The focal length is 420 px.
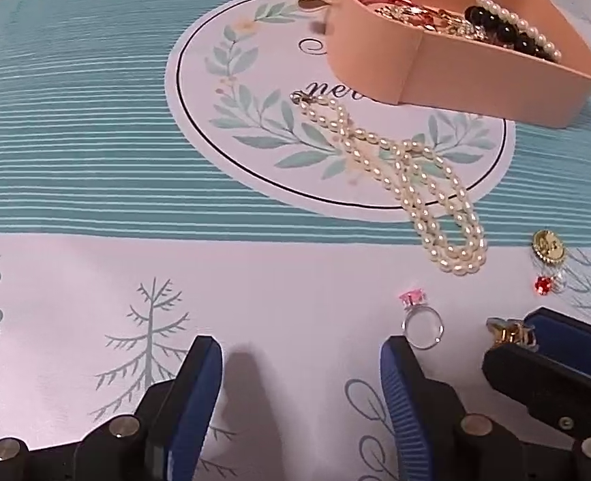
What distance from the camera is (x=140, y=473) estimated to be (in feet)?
0.230

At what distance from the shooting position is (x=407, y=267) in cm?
16.6

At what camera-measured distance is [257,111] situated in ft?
0.659

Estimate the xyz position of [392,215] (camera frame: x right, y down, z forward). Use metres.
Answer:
(0.042, -0.011, 0.178)

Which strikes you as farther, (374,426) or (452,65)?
(452,65)

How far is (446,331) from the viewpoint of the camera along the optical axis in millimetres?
153

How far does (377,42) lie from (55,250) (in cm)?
17.4

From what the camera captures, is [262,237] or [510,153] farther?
[510,153]

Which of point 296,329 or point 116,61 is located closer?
point 296,329

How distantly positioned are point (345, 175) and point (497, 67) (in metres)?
0.105

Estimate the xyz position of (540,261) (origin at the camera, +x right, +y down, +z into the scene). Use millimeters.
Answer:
(116, 11, 175)

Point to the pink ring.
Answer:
(420,318)

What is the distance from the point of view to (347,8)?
0.188 m

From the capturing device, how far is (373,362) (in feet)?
0.475

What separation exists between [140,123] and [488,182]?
17.6 cm

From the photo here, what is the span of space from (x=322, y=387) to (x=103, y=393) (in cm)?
7.6

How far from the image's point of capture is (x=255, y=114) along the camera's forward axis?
20.0cm

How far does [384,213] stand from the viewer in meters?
0.178
